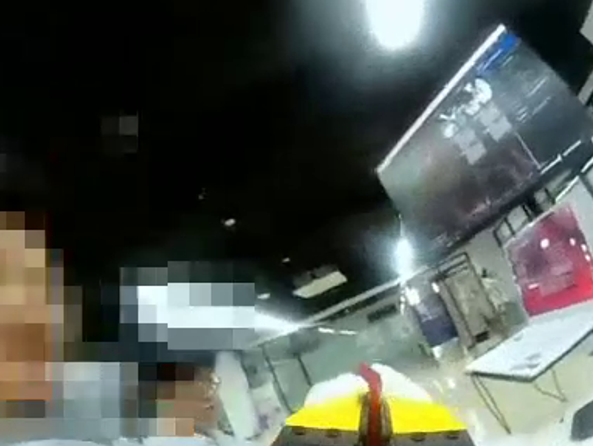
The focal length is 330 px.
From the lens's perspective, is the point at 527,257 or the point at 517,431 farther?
the point at 527,257

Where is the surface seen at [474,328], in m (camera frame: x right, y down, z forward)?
(2.711, 1.667, 4.392)

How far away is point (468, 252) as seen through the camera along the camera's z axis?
489.8cm

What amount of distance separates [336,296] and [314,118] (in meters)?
3.264

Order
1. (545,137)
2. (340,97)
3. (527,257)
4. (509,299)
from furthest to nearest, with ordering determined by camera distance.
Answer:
(509,299) > (340,97) > (527,257) > (545,137)

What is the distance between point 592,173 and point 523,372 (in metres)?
4.316

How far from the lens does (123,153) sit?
213.5cm

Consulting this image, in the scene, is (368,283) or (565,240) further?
(368,283)

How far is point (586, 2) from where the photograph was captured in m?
1.460

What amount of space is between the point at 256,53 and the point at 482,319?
4.772 meters

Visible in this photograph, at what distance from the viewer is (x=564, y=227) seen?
20.38 inches

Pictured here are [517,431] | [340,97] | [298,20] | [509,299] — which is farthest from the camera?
[509,299]

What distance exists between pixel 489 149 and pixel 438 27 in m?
1.754

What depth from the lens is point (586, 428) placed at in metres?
0.263

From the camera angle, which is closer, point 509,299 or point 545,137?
point 545,137

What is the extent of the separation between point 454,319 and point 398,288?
1054 mm

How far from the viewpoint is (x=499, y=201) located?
0.649 m

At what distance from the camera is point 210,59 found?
1770mm

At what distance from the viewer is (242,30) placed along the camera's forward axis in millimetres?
1656

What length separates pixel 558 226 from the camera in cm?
53.7

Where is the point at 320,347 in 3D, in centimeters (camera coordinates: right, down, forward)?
(31.1, 187.1, 472.8)

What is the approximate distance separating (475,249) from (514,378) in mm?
5095

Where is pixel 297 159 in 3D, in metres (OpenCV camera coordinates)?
(-0.004, -0.553, 2.851)
